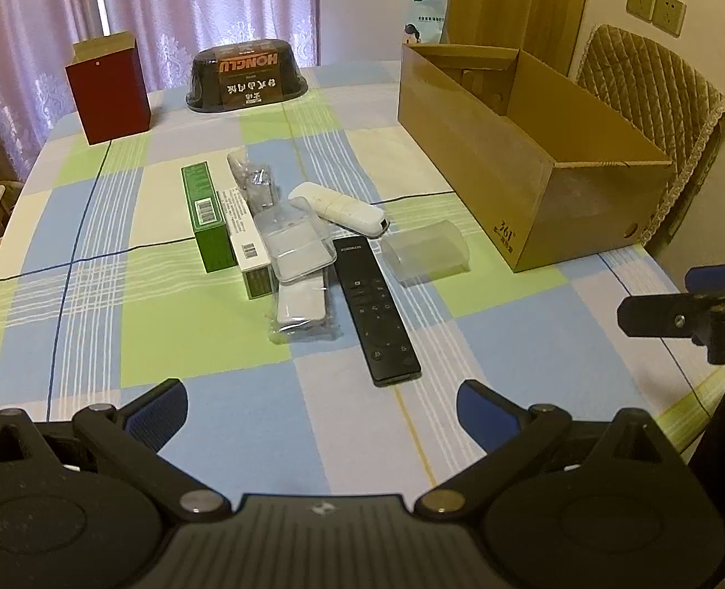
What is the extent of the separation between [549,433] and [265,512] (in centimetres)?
6.3

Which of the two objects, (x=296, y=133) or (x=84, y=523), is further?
(x=296, y=133)

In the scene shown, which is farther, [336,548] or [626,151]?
[626,151]

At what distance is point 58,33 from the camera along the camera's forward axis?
95.9 centimetres

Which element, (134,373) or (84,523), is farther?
(134,373)

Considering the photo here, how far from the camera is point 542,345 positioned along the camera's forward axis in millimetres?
347

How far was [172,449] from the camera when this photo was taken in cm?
26.3

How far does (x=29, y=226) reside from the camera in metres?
0.402

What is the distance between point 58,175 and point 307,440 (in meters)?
0.529

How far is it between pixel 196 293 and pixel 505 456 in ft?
1.113

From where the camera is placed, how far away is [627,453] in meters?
0.078

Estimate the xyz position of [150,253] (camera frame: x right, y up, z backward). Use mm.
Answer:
(-219, 42, -389)

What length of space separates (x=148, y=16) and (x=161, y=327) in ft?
4.681

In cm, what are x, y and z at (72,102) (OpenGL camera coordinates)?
(-110.5, 74.4, -117.6)

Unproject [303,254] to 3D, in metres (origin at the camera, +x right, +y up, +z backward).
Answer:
(-0.053, 0.035, -0.365)

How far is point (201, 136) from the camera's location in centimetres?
54.0

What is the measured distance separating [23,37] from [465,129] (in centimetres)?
158.6

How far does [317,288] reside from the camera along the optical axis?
1.138ft

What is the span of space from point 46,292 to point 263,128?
1.244 ft

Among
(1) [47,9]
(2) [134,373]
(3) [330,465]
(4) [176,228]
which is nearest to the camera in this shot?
(3) [330,465]

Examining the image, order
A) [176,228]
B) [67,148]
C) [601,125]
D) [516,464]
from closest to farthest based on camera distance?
[516,464] < [176,228] < [601,125] < [67,148]

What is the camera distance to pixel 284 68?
596mm

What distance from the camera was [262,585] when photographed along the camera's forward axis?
4.3 cm
